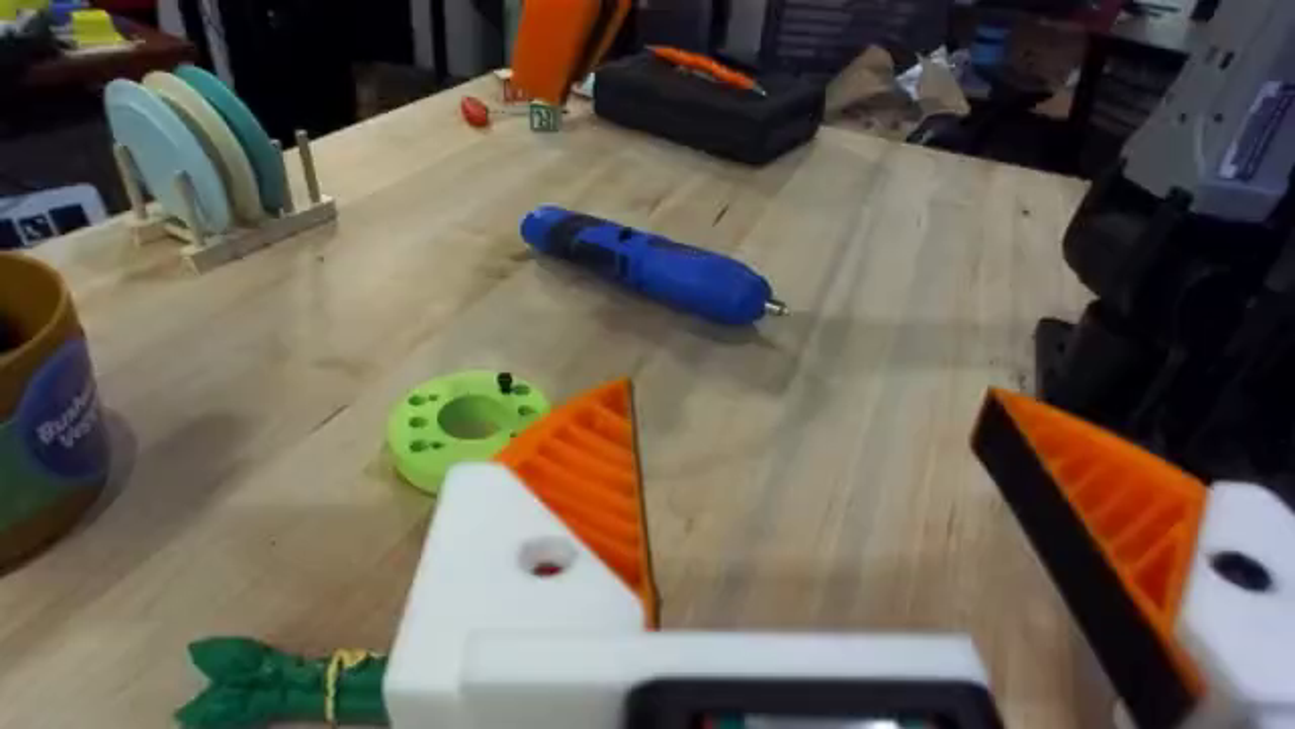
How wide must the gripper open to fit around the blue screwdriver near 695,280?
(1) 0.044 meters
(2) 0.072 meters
(1) 0.044 meters
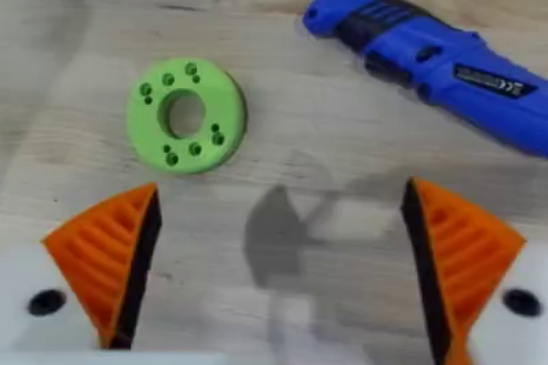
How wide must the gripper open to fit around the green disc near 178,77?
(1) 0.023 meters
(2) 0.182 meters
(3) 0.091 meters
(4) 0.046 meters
(3) 0.091 meters
